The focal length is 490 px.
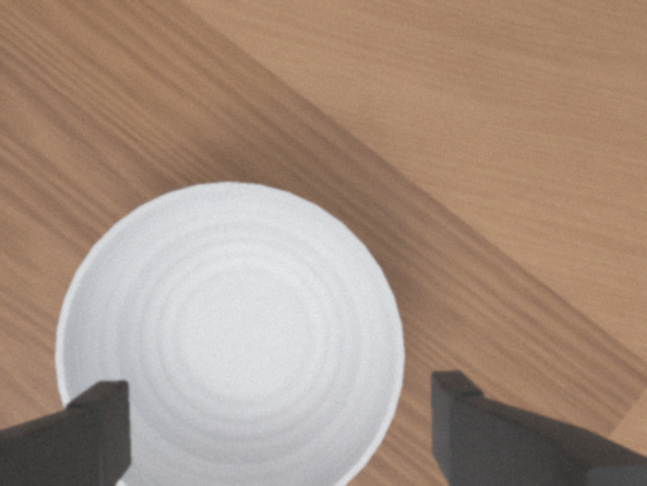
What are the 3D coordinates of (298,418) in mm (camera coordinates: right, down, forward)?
(-13, 90, 251)

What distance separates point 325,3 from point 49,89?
0.150m

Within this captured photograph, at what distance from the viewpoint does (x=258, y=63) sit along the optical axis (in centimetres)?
25.4

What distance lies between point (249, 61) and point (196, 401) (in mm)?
180

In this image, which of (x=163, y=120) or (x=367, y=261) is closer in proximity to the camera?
(x=367, y=261)

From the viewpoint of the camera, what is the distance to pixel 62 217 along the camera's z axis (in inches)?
10.09

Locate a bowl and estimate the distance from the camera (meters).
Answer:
(236, 339), 0.255 meters

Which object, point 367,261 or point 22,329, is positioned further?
point 22,329

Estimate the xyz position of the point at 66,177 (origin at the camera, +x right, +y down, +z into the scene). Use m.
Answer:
(-0.135, -0.034, 0.256)

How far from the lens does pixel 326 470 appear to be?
22.9 cm

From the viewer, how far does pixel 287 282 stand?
0.834ft

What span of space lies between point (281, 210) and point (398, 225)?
0.067m

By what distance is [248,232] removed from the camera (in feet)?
0.798

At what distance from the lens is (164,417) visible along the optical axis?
247 millimetres

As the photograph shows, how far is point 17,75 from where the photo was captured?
0.253 metres

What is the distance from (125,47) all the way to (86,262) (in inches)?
4.59

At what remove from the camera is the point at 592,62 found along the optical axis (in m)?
0.257
